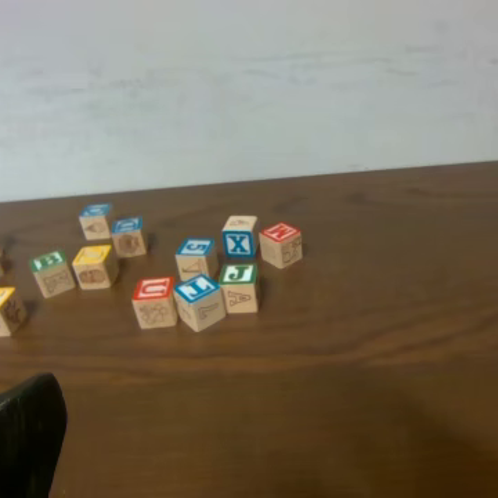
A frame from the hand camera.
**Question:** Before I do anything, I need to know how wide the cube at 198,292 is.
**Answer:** My estimate is 4.0 cm.

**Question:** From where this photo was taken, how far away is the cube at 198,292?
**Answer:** About 35.8 cm.

